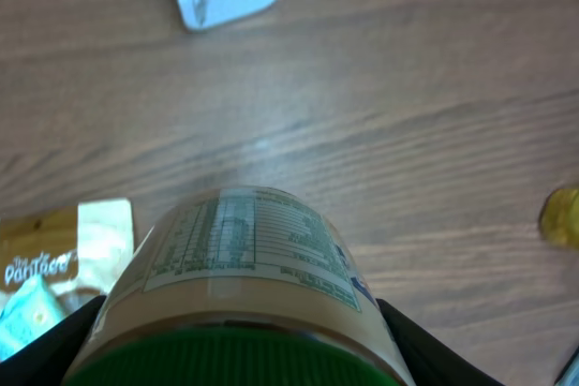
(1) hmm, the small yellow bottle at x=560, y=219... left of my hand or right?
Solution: right
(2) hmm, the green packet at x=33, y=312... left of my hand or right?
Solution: left
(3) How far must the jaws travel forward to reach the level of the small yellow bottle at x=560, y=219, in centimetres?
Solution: approx. 19.9 cm
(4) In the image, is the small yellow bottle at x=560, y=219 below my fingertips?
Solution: no
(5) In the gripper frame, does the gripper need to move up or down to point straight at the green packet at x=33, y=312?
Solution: down
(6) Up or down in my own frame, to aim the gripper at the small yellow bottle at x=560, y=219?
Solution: down
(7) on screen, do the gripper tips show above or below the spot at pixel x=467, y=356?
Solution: above
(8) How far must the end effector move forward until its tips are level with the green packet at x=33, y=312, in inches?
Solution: approx. 4.8 in
